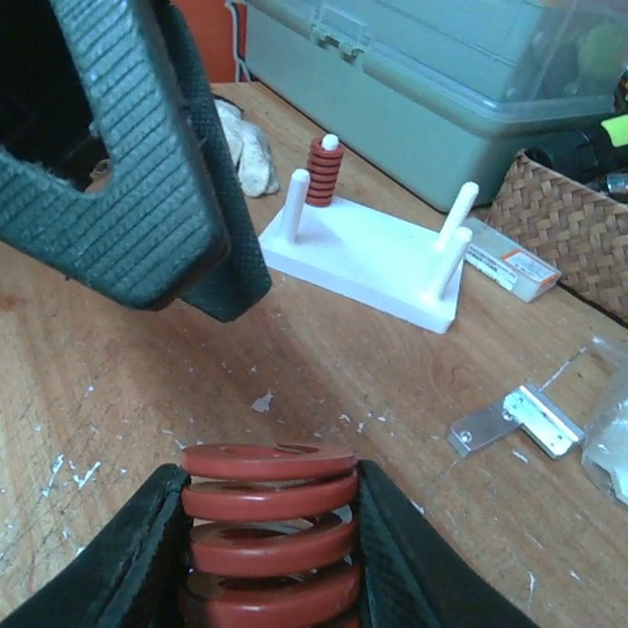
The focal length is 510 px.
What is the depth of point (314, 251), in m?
0.40
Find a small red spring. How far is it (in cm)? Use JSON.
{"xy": [323, 170], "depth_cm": 43.1}
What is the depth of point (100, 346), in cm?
30.9
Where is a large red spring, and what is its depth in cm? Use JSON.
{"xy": [268, 530], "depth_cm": 7.7}
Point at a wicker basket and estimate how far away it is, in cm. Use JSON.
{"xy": [585, 250], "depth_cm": 42.4}
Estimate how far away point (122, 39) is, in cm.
6.0
